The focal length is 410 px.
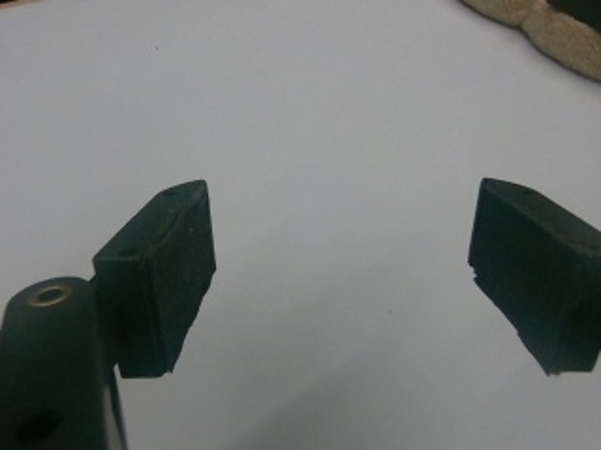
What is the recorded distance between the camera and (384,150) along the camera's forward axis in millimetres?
224

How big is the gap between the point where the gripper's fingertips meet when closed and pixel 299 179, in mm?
104

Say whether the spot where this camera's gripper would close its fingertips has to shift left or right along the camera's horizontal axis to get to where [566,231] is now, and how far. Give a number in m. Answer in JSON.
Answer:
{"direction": "right", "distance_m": 0.044}

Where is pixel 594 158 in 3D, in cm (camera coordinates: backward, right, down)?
(-22.4, 16.8, -3.8)

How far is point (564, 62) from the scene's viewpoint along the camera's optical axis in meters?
0.280

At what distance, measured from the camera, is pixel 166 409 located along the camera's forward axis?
140 millimetres

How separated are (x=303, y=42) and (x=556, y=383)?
261 mm

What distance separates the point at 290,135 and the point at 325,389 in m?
0.139

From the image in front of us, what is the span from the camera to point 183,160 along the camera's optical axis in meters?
0.216

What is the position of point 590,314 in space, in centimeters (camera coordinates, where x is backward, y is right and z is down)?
(-7.5, 5.5, 1.7)

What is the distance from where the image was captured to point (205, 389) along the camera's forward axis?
144 mm

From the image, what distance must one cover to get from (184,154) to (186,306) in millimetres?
145

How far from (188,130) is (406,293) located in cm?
14.9

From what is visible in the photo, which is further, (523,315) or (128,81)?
(128,81)

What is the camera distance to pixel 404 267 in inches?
6.96

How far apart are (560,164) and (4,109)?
31.7cm

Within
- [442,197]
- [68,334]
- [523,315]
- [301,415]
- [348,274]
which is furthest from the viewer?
[442,197]

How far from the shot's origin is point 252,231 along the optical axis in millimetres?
188

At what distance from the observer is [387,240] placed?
186 millimetres

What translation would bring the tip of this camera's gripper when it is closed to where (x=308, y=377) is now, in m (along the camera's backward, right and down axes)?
(-0.040, -0.006, 0.060)

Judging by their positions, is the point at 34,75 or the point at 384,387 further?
the point at 34,75

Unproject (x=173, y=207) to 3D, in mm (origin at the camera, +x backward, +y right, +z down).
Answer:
(-92, -28, -4)

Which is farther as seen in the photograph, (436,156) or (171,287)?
(436,156)

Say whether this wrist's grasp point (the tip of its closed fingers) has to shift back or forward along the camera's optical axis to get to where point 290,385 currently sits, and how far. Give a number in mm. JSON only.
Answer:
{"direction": "forward", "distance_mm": 38}

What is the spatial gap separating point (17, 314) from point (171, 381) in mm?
86

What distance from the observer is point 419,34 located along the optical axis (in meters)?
0.309

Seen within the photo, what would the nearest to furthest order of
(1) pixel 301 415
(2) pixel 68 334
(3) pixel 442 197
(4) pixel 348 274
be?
(2) pixel 68 334
(1) pixel 301 415
(4) pixel 348 274
(3) pixel 442 197
